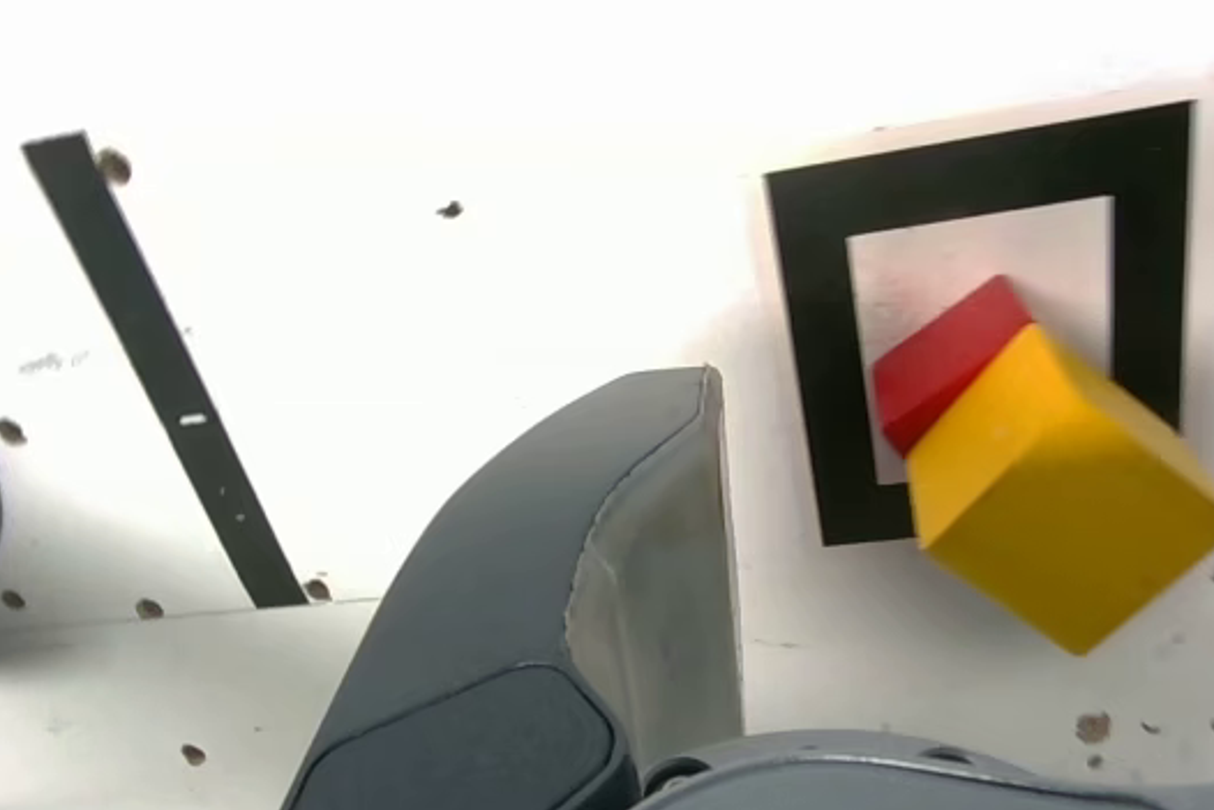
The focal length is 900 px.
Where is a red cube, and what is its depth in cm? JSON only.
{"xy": [949, 358], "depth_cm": 20.4}
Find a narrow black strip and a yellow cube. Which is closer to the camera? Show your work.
Narrow black strip: at (162, 363), depth ≈ 25.8 cm
Yellow cube: at (1069, 485), depth ≈ 15.9 cm
Compare the depths: 15.9 < 25.8
Closer: yellow cube
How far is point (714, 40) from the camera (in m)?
0.20
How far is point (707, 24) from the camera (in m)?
0.20
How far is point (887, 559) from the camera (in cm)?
26.2
